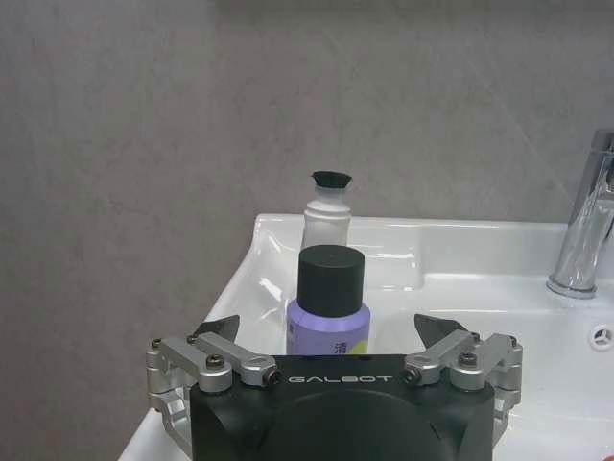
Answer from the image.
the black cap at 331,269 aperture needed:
3 centimeters
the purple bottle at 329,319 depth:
18 centimeters
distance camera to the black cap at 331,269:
18 centimeters
